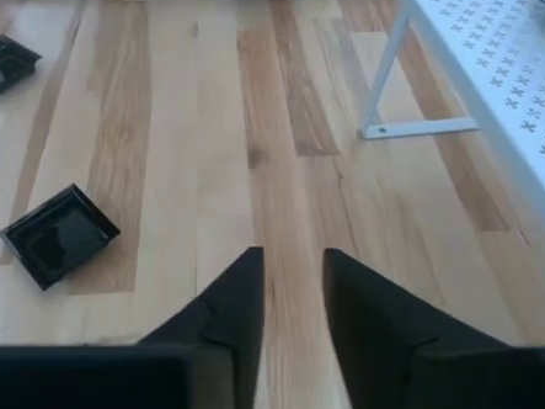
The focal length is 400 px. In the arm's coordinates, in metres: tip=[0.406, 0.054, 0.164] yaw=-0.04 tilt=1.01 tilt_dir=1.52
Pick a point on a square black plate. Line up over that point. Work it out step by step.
Square black plate: pixel (65, 230)
Going straight down, the gripper lands at: (265, 395)
Offset right in the image ≈ -0.148 m
Offset up in the image ≈ 0.107 m
Image right, in the arm's axes = (cos(yaw), sin(yaw)) = (cos(-0.04), sin(-0.04)) = (0.999, -0.040)
Image up, in the arm's axes = (-sin(yaw), cos(yaw)) = (0.040, 0.999)
Move = offset right × image right + offset up × image up = -0.148 × (0.999, -0.040) + 0.107 × (0.040, 0.999) = (-0.144, 0.113) m
New position = tip + move = (0.406, 0.054) + (-0.144, 0.113) = (0.262, 0.167) m
Distance to move = √((-0.144)² + 0.113²) = 0.183 m
Lined up already (within 0.02 m)? 0.183 ≥ 0.02, so no
